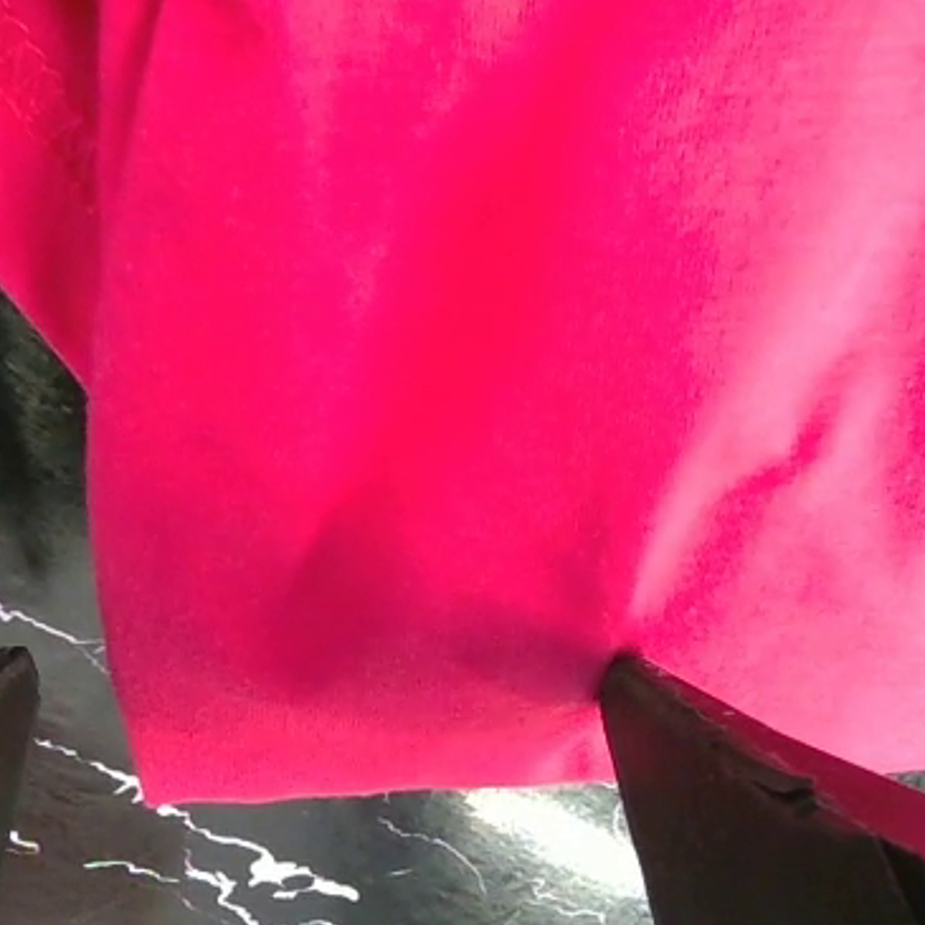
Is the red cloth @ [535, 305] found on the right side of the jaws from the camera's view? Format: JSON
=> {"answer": true}
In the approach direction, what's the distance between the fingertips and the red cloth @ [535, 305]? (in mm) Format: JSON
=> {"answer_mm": 13}
